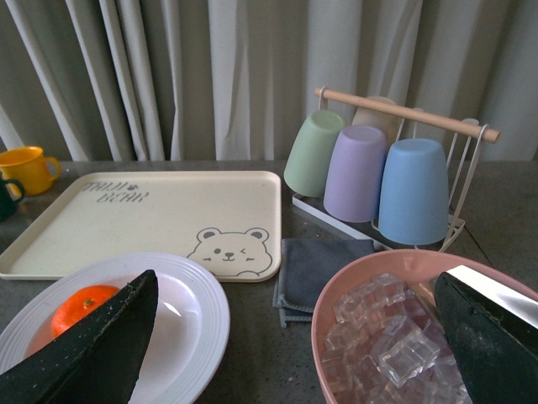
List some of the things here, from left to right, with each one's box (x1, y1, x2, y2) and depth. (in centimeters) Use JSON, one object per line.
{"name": "white plate", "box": [0, 252, 229, 404], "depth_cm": 33.0}
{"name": "cream bear tray", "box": [0, 171, 282, 282], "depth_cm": 50.9}
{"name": "yellow mug", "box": [0, 146, 61, 196], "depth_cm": 58.5}
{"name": "dark green mug", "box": [0, 177, 25, 221], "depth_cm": 53.9}
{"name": "orange fruit", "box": [51, 284, 119, 338], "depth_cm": 31.0}
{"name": "dark gray cloth", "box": [273, 238, 376, 327], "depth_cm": 41.2}
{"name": "green cup", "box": [284, 109, 345, 197], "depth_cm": 45.4}
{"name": "pink bowl", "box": [311, 249, 538, 404], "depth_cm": 31.1}
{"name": "clear ice cube", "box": [321, 349, 352, 393], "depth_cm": 24.4}
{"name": "purple cup", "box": [324, 125, 387, 223], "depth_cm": 38.0}
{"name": "clear ice cube", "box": [324, 322, 357, 350], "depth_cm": 26.9}
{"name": "clear ice cube", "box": [334, 295, 367, 326], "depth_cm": 28.7}
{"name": "clear ice cube", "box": [348, 355, 387, 391], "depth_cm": 25.1}
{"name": "clear ice cube", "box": [349, 281, 377, 307], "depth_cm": 29.8}
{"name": "clear ice cube", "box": [372, 273, 406, 306], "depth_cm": 30.2}
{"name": "blue cup", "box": [378, 139, 449, 246], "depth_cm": 35.8}
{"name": "clear ice cube", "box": [379, 341, 423, 388], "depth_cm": 25.6}
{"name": "clear ice cube", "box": [402, 332, 440, 369], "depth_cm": 26.2}

